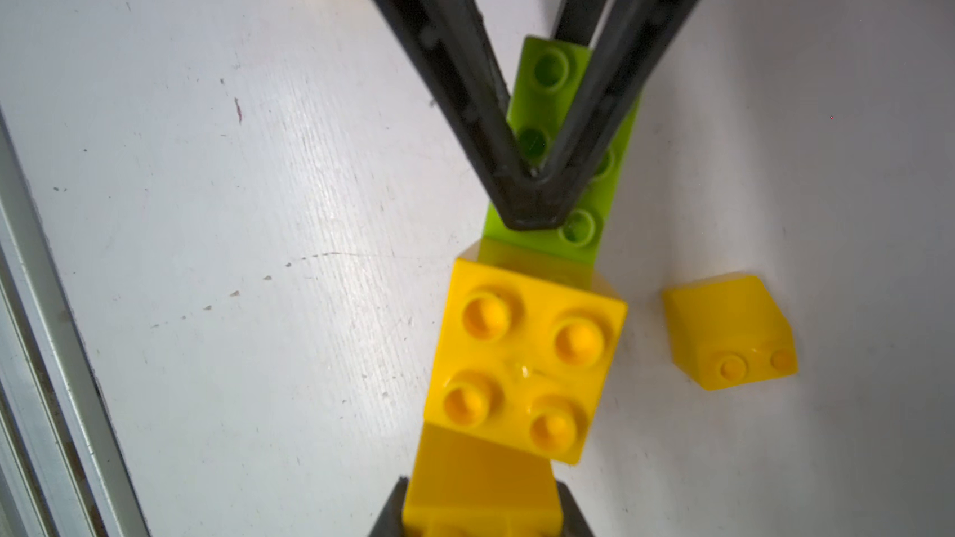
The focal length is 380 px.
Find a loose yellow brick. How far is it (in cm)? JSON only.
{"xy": [729, 338], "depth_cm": 13.4}
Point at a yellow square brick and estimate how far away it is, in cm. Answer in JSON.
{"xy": [523, 361], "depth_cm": 7.3}
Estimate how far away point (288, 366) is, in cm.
18.3
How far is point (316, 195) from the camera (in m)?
0.172
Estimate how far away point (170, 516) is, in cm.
19.9
